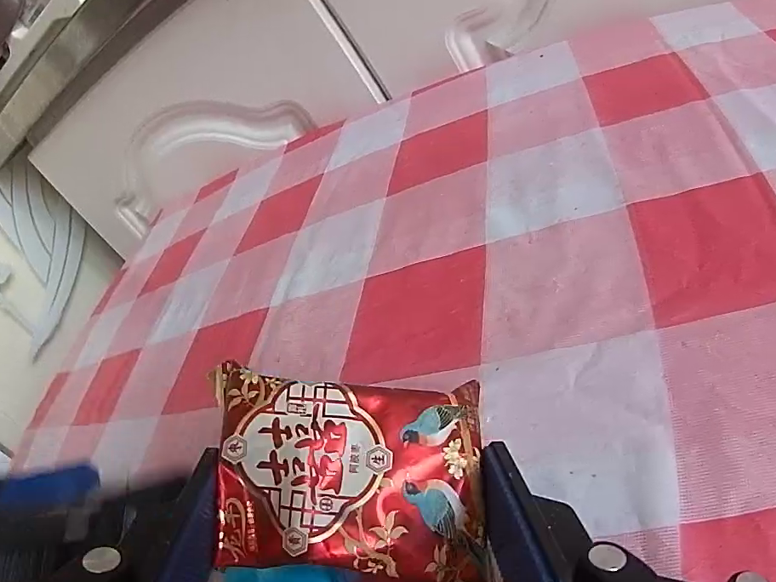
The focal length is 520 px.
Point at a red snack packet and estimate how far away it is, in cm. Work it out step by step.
Position in the image: (331, 473)
Edges: (220, 463), (479, 482)
Span in the image = sqrt((479 - 220)^2 + (482 - 463)^2) = 260 px
Actual span: about 5.7 cm
Depth = focal length * actual span / span in the image = 520 * 5.7 / 260 = 11.4 cm
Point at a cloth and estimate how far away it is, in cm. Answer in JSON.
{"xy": [728, 265], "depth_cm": 12.5}
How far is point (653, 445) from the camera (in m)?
0.110
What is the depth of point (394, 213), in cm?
24.3
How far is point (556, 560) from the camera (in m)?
0.075
